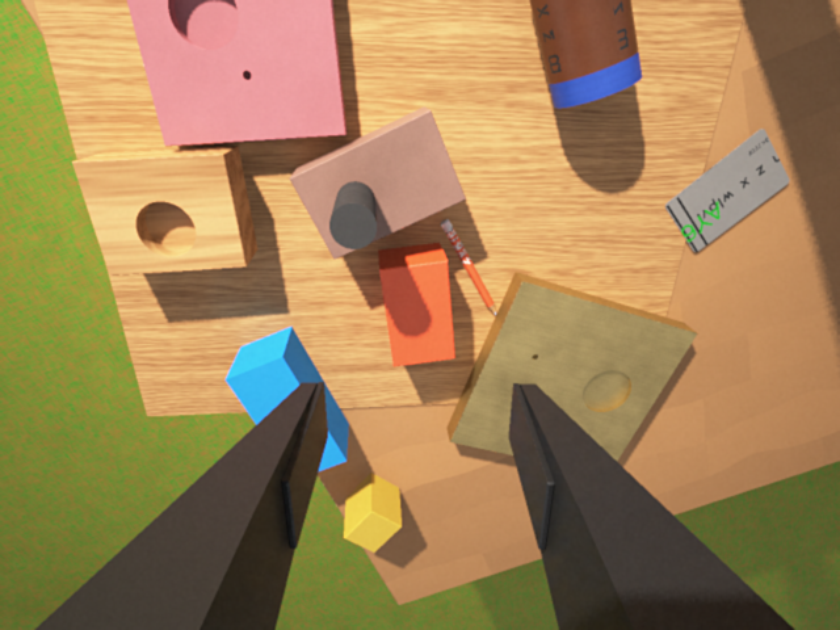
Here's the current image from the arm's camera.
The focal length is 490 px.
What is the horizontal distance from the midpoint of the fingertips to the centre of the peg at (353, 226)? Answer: ~2 cm
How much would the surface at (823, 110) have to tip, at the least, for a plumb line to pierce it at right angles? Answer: ~0 degrees
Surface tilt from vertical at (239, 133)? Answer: ~90 degrees
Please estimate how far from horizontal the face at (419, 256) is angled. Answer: ~90 degrees
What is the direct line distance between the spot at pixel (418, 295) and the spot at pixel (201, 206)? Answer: ~15 cm
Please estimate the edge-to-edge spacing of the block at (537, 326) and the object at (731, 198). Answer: ~6 cm
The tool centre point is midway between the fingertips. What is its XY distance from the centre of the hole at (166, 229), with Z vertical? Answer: ~15 cm
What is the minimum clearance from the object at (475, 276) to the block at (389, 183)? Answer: ~2 cm
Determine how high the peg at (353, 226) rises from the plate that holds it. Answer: ~6 cm
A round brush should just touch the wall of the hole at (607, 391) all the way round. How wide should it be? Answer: ~4 cm
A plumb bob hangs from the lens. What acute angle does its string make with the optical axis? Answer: ~26 degrees
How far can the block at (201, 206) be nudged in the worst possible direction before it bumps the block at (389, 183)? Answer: ~4 cm
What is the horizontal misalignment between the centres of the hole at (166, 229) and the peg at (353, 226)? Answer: ~12 cm
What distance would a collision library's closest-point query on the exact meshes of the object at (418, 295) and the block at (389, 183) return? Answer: ~2 cm
